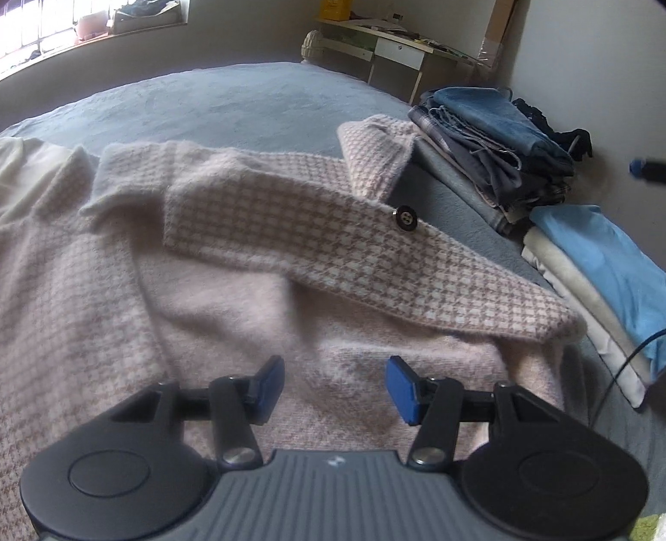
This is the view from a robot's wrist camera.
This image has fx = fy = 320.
Looking at this photo, what's the depth of the pale wooden counter at pixel (393,39) (centimetres)? Round it.
Answer:
~130cm.
How far is the small round dark button at pixel (404,217) from where the picture was taken (centimetres)? Round it.
Answer:
~34cm.
Note to self: check how much farther the grey-blue plush bedspread at pixel (229,101) is from the camera than the surface at (606,351). In centimetres, please. Round it.
Answer:
~31cm.
For this image, determine the depth of the fuzzy pink-and-white houndstooth wool coat at pixel (229,269). In centimetres, please. Round it.
Answer:
~31cm.
